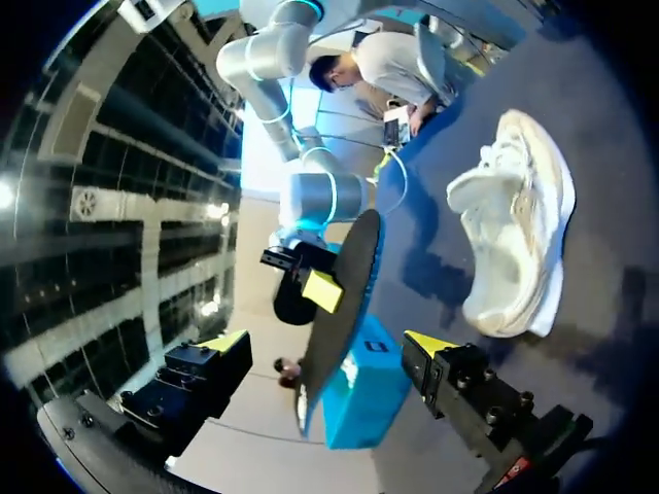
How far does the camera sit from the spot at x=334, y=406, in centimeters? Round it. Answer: About 60cm from the camera.
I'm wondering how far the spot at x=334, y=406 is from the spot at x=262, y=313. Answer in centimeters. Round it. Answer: About 228cm.
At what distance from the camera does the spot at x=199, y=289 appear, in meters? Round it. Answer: That's 5.02m.
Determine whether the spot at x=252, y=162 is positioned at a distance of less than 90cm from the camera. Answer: nope
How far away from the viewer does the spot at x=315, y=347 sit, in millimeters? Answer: Estimated at 189mm.
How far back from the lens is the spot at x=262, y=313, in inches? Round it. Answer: I'd estimate 106in.
